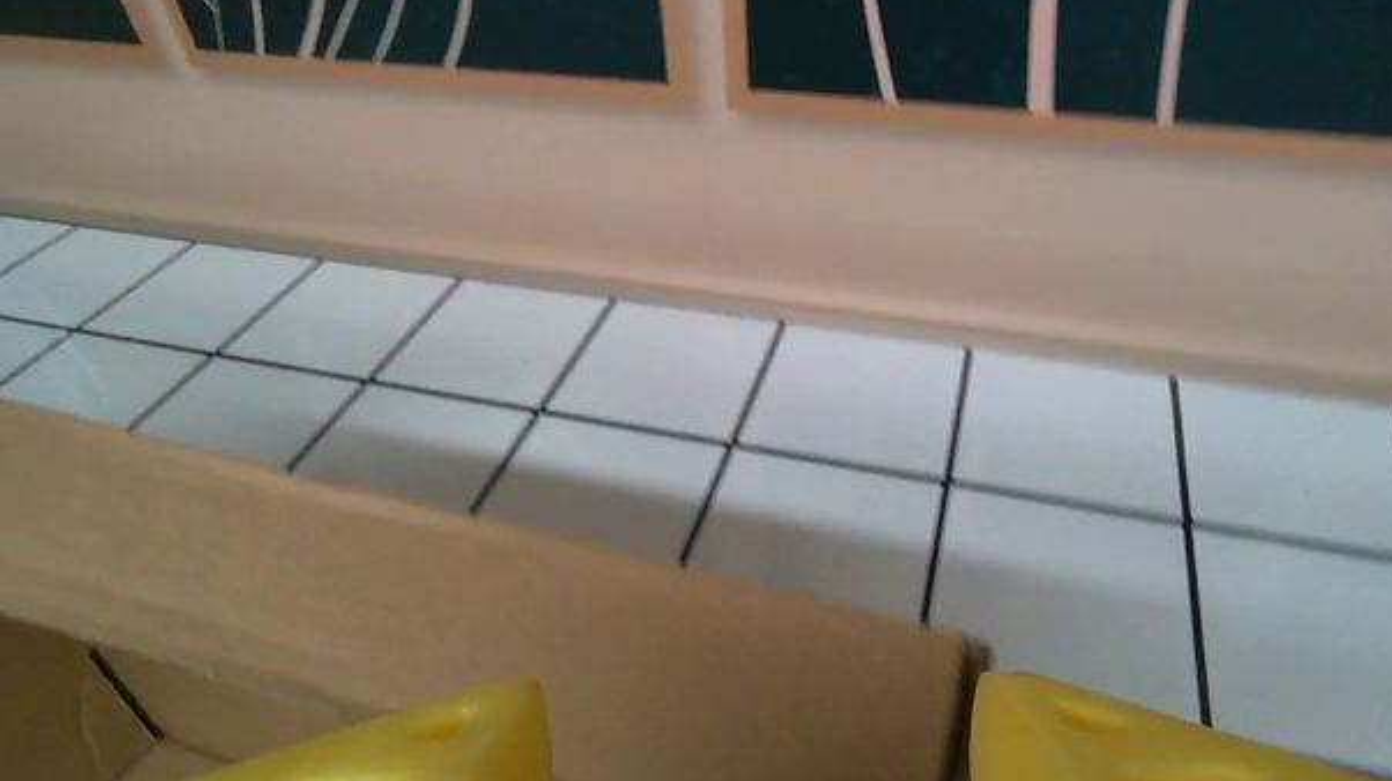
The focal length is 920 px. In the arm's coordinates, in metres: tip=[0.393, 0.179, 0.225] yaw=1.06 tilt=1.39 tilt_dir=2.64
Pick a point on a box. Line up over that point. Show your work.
Box: pixel (209, 608)
Spot straight below the gripper: below the picture
Gap right in the picture ≈ -0.106 m
Gap up in the picture ≈ 0.059 m
Picture right, in the arm's axes = (cos(yaw), sin(yaw)) = (cos(1.06), sin(1.06)) = (0.489, 0.872)
Picture up, in the arm's axes = (-sin(yaw), cos(yaw)) = (-0.872, 0.489)
Move = gap right × picture right + gap up × picture up = -0.106 × (0.489, 0.872) + 0.059 × (-0.872, 0.489) = (-0.103, -0.064) m
Target = tip + move = (0.393, 0.179) + (-0.103, -0.064) = (0.290, 0.115) m
Length of the move = √((-0.103)² + (-0.064)²) = 0.121 m
Lined up before moving (within 0.02 m)? 0.121 ≥ 0.02, so no
